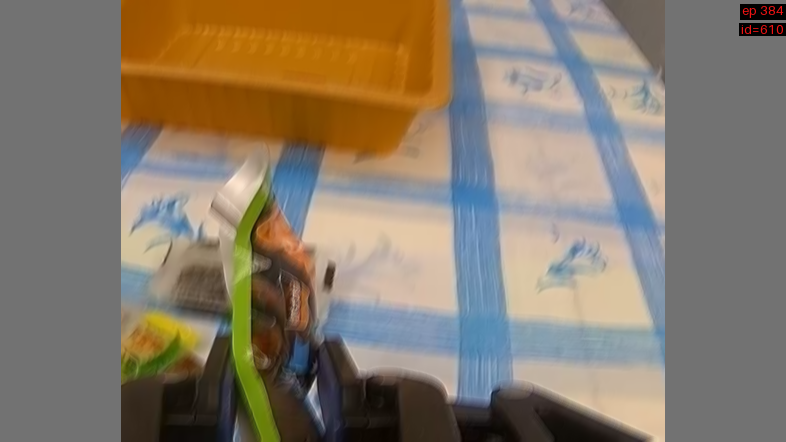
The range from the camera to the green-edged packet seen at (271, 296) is 136 millimeters.
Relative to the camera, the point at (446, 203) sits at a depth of 362 millimeters.
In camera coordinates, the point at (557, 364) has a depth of 278 millimeters.
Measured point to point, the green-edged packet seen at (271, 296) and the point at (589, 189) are 307 millimeters apart.
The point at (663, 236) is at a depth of 359 millimeters.
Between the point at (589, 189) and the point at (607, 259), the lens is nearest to the point at (607, 259).
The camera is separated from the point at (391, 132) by 369 millimeters.
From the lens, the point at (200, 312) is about 274 millimeters away.
